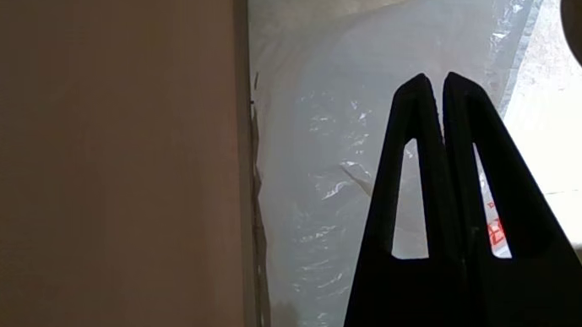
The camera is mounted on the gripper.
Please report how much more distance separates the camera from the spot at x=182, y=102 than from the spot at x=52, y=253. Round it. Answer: about 21 centimeters
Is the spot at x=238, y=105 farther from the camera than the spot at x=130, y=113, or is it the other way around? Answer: the spot at x=238, y=105
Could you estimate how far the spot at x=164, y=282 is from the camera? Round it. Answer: about 40 centimeters
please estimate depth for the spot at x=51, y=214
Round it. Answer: about 28 centimeters
